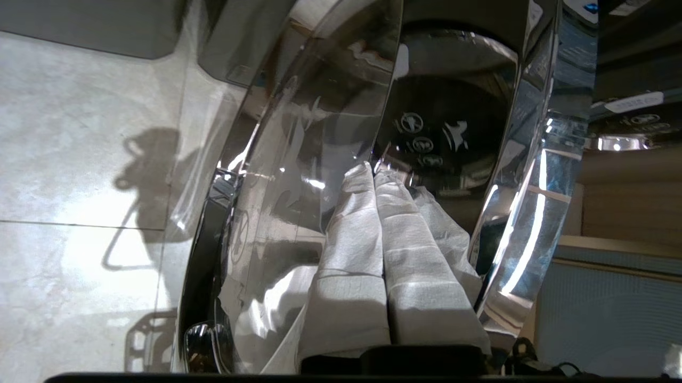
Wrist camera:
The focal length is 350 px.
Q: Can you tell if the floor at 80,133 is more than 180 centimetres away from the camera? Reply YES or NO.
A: NO
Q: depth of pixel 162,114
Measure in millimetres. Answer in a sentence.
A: The estimated depth of pixel 162,114 from the camera is 815 millimetres.
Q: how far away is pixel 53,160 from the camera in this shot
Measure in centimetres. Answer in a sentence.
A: The depth of pixel 53,160 is 71.0 centimetres.
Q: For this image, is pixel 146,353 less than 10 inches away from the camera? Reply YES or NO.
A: NO
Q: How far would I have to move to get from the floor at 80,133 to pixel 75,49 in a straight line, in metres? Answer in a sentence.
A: The distance separating the floor at 80,133 and pixel 75,49 is roughly 0.180 metres.
